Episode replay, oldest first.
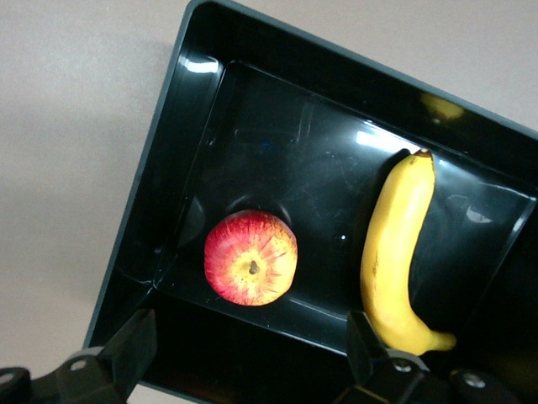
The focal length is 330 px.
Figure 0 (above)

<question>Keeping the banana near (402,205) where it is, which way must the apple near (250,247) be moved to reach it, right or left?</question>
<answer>right</answer>
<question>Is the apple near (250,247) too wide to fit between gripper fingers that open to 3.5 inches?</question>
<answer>no</answer>
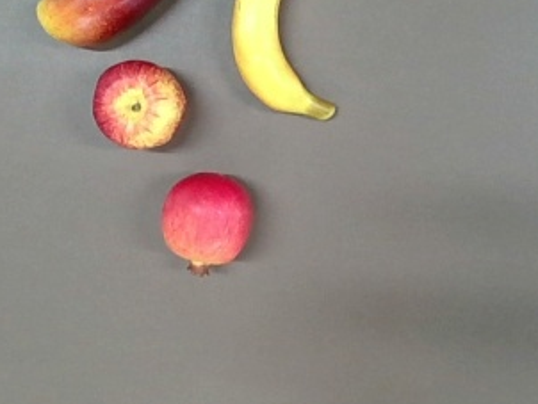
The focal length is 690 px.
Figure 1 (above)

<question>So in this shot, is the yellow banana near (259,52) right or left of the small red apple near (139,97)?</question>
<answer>right</answer>
